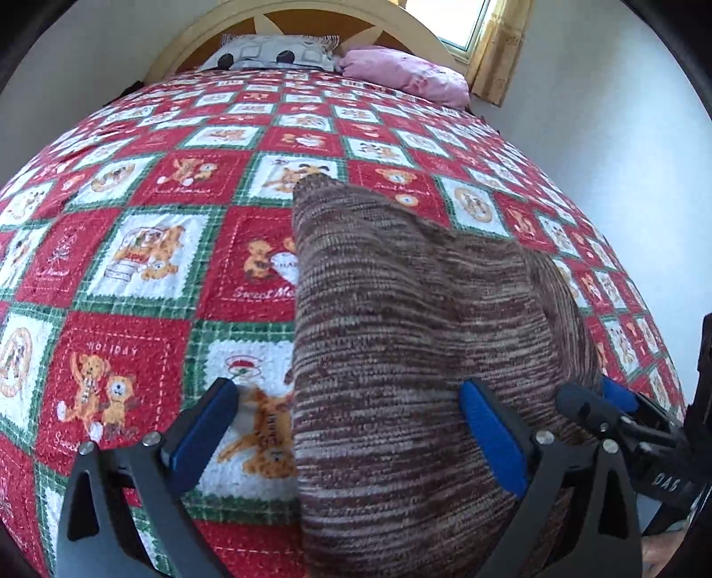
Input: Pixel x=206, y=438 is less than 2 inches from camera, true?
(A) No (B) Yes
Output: (A) No
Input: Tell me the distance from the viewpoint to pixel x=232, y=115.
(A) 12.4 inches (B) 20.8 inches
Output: (A) 12.4 inches
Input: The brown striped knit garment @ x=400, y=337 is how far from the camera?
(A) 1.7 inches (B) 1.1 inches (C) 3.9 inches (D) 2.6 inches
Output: (C) 3.9 inches
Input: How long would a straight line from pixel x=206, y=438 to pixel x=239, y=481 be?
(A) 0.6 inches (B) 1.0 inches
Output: (B) 1.0 inches
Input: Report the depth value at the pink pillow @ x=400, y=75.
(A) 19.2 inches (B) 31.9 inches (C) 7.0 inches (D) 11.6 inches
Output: (B) 31.9 inches
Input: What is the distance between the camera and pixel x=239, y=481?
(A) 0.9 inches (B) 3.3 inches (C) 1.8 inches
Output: (B) 3.3 inches
